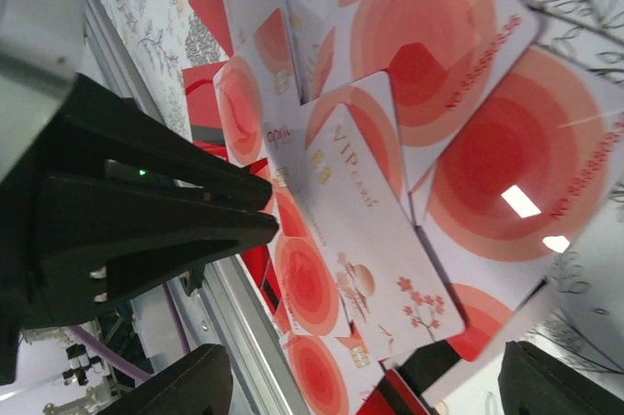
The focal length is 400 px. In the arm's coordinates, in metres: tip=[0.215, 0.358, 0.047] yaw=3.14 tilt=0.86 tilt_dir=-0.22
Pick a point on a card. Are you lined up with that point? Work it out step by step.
Card: at (336, 374)
Spot straight below the gripper: (464, 313)
Gap right in the picture ≈ -0.069 m
Gap up in the picture ≈ -0.061 m
Picture right, in the arm's axes = (cos(yaw), sin(yaw)) = (cos(3.14), sin(3.14)) = (-1.000, 0.002)
Picture up, in the arm's axes = (-sin(yaw), cos(yaw)) = (-0.002, -1.000)
Move = gap right × picture right + gap up × picture up = -0.069 × (-1.000, 0.002) + (-0.061) × (-0.002, -1.000) = (0.069, 0.061) m
Goal = tip + move = (0.215, 0.358) + (0.069, 0.061) = (0.284, 0.419) m
Length of the move = √(0.069² + 0.061²) = 0.092 m
Lined up (within 0.02 m)? 0.092 ≥ 0.02, so no
